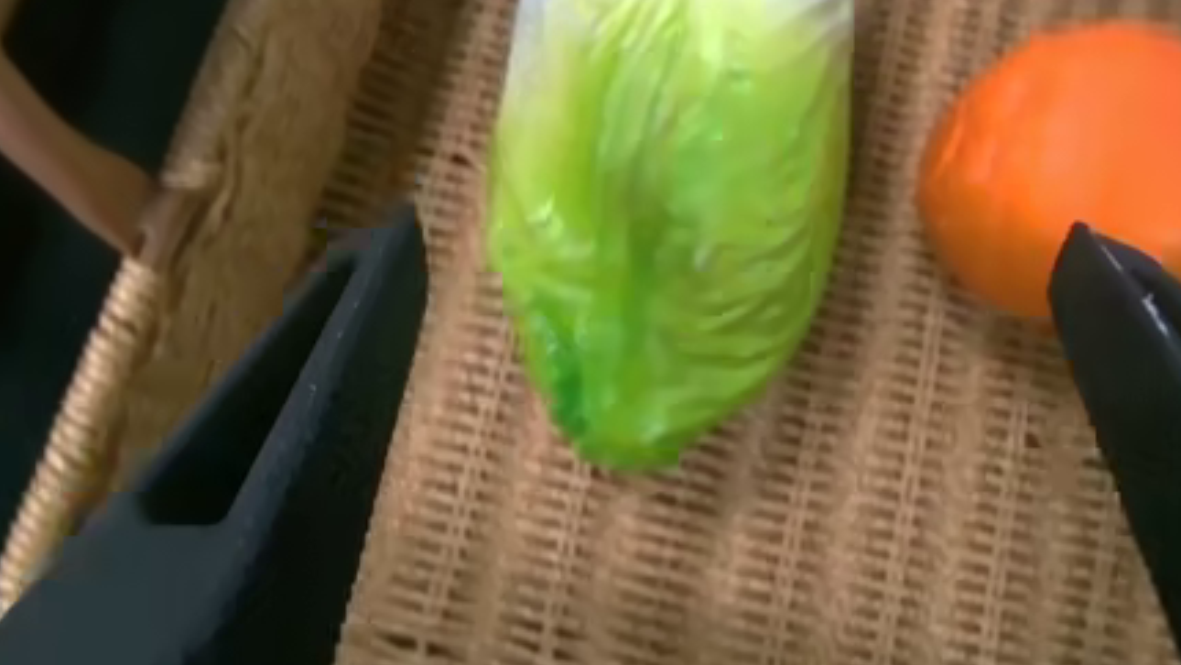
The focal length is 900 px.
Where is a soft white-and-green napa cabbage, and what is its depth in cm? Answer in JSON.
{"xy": [668, 158], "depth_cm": 19.0}
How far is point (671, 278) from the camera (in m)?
0.19
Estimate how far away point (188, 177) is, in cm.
18.1
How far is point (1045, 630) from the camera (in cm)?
23.8
